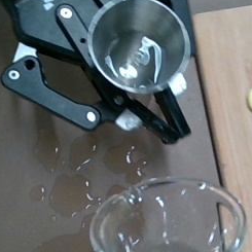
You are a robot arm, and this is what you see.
How far are the surface at (x=116, y=164) and the steel jigger at (x=134, y=44) from each other (meters)? Round it.
0.14 metres.

camera to the surface at (x=197, y=122) distance pls
Give it in meters. Round it.
0.33 metres.

What margin of depth does the surface at (x=63, y=127) have over the steel jigger at (x=134, y=44) (meters)? Round it.
0.13 metres.

